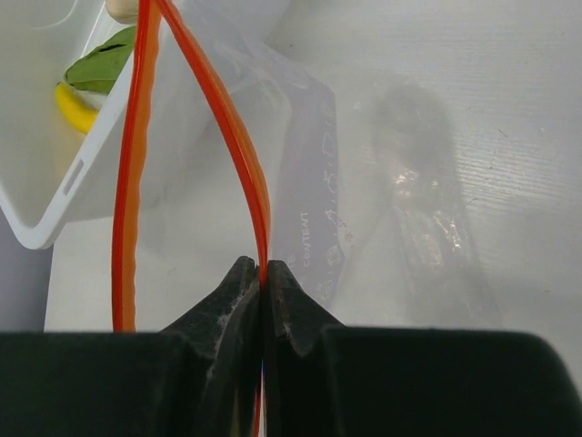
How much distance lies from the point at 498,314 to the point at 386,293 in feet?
0.278

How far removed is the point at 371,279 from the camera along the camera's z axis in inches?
13.83

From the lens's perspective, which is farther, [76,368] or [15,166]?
[15,166]

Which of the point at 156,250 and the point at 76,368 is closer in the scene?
the point at 76,368

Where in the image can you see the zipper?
[235, 155]

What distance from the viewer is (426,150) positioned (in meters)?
0.326

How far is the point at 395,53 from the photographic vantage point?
1.103ft

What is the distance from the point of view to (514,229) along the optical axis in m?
0.298

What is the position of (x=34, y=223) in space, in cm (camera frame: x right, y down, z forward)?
(-25.5, 0.5, 37.1)

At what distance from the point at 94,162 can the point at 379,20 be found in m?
0.271

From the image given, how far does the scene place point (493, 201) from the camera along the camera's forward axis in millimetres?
304

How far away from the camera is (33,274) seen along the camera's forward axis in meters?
0.606

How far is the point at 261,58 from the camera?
1.224 ft

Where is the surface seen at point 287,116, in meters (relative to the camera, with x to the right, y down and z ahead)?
(-0.004, -0.095, 0.368)

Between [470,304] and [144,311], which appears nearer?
[470,304]

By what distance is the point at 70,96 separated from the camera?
51.9 cm

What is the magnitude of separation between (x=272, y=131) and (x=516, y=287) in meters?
0.237

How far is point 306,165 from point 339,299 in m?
0.128
